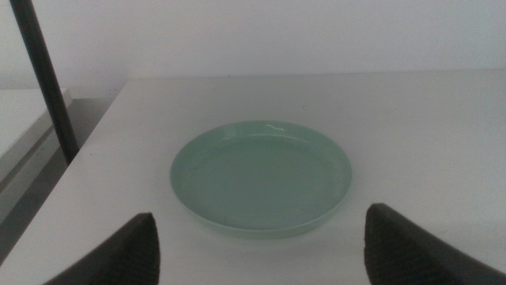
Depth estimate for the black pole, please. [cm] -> Around 39.0 cm
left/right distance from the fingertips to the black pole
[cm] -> 23.0 cm left
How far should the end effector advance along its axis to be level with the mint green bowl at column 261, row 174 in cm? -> Around 25.0 cm
